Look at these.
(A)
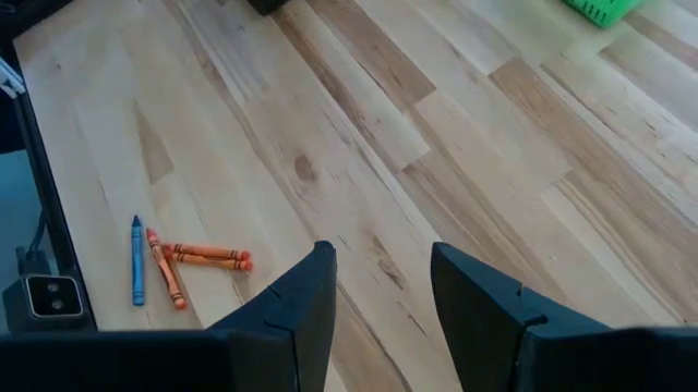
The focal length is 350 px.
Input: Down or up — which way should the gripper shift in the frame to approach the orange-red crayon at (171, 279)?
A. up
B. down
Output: B
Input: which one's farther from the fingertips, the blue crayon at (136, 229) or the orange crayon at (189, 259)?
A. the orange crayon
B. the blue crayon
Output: B
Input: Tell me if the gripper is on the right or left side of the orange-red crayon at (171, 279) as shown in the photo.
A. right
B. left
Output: A
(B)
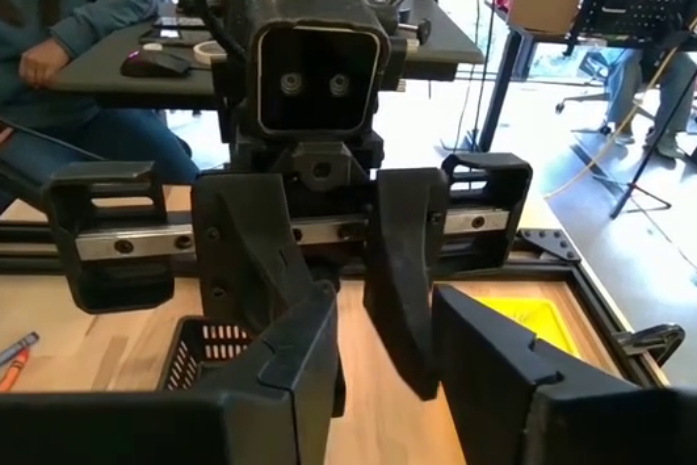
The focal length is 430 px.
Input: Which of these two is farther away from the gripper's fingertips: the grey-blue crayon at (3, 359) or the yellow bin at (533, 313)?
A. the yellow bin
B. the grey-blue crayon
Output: B
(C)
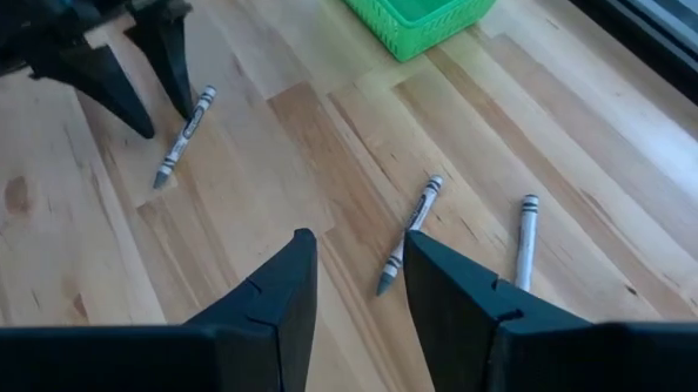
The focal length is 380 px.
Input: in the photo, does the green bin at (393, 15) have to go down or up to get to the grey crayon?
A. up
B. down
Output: B
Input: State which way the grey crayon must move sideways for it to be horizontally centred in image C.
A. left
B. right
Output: B
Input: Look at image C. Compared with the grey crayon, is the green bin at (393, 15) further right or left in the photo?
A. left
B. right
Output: B
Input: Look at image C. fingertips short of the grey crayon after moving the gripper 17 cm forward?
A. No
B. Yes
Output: B
